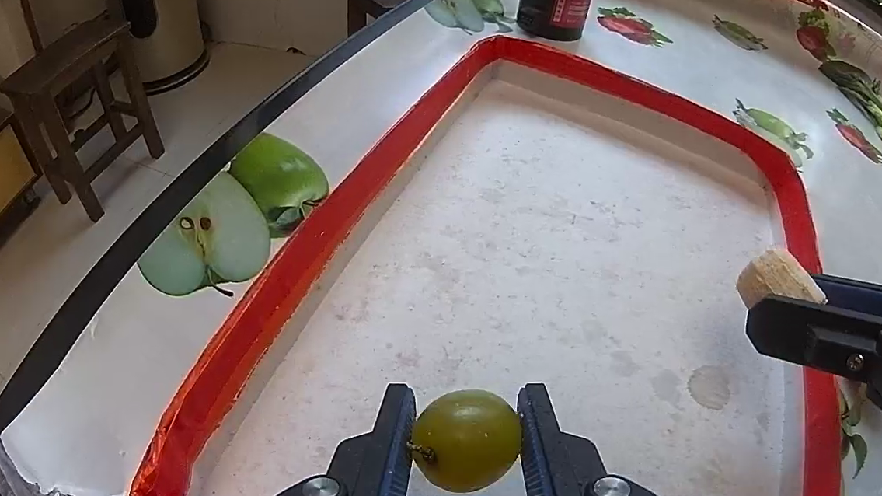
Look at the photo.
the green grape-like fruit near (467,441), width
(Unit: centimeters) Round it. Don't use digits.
three centimetres

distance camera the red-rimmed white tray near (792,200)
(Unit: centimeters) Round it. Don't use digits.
twenty-three centimetres

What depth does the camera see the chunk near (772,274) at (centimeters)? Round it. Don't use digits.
fourteen centimetres

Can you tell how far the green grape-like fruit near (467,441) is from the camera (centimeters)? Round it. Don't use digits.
ten centimetres

